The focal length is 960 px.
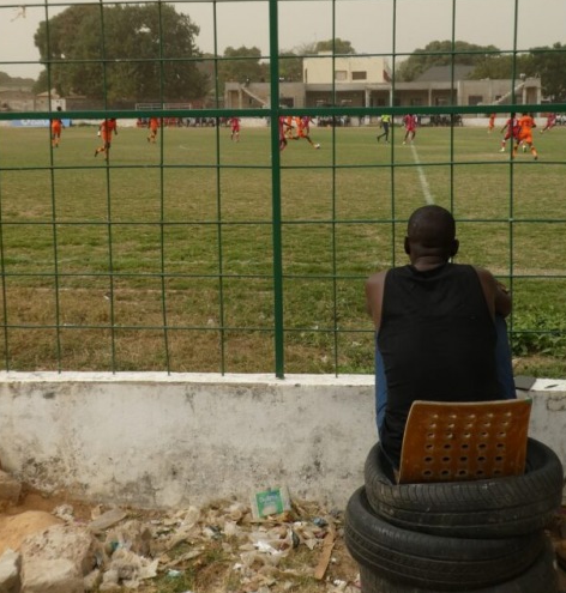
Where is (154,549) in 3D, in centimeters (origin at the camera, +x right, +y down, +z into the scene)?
(-61, 120, 463)

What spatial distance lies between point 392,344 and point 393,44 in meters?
1.75

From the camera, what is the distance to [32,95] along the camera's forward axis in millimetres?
5343

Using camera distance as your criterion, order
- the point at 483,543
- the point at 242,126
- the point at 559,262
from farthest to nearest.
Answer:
the point at 559,262, the point at 242,126, the point at 483,543

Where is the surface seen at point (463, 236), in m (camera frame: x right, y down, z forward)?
(2.61, -0.87, 13.86)

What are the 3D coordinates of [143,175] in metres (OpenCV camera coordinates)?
(-3.71, -3.22, 25.65)

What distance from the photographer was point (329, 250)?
41.6 feet

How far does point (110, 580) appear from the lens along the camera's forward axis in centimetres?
427

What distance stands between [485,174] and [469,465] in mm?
22729

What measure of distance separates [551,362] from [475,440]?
350 centimetres

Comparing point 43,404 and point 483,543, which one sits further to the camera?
point 43,404

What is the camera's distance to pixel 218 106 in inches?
200

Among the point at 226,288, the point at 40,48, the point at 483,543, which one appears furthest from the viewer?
the point at 226,288

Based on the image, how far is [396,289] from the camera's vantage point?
391 centimetres

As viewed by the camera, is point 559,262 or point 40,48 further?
point 559,262

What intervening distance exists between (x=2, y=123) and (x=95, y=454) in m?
2.25

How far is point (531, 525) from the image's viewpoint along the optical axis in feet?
12.3

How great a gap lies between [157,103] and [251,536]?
2.30 metres

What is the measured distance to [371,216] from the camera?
17935 millimetres

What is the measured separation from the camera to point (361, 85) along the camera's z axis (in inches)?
204

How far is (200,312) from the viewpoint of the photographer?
911 cm

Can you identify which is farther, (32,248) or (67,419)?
(32,248)

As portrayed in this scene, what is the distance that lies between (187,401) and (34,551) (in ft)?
3.63
